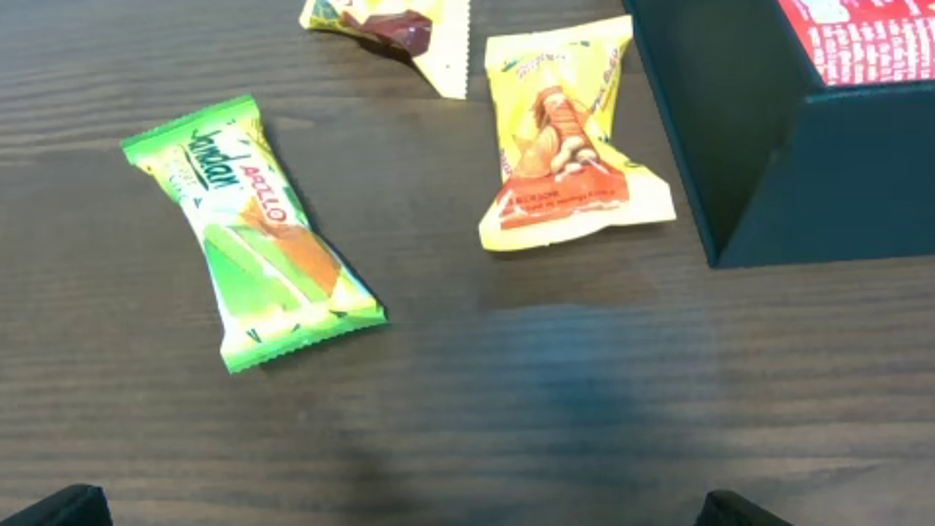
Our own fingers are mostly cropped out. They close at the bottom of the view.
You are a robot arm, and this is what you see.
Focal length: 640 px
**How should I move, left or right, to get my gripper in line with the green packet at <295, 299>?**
left

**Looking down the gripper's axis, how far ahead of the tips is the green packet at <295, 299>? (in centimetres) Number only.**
12.0

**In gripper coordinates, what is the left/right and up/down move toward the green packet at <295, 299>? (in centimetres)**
3.3 left, 2.1 down

